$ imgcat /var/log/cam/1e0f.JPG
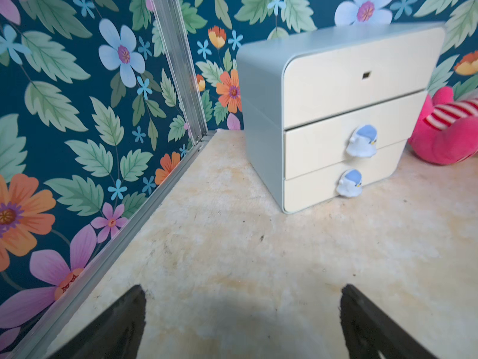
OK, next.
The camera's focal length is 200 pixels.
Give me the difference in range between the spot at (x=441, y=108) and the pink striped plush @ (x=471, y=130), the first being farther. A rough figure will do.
4 cm

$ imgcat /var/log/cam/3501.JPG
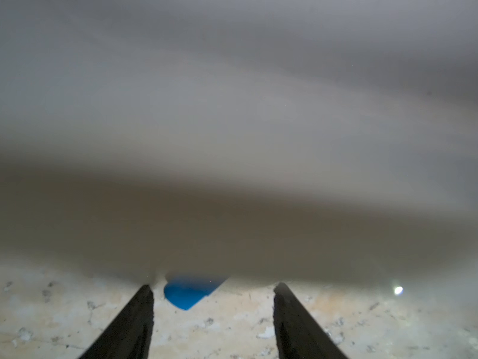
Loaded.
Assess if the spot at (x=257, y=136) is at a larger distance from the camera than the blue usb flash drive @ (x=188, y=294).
No

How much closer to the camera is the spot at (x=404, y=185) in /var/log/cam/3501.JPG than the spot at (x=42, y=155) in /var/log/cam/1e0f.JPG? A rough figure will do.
16 cm

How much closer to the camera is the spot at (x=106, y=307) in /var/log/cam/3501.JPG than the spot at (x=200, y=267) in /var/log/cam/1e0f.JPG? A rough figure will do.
12 cm

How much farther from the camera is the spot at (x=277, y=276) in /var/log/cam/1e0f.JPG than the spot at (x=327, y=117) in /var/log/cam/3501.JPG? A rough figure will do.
12 cm

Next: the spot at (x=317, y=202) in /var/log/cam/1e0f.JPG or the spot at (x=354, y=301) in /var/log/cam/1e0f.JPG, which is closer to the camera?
The spot at (x=354, y=301) in /var/log/cam/1e0f.JPG

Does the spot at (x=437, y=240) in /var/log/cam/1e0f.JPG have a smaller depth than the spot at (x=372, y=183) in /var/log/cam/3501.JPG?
No

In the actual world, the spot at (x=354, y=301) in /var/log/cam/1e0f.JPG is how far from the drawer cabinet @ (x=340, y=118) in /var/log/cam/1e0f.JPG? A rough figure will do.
16 cm

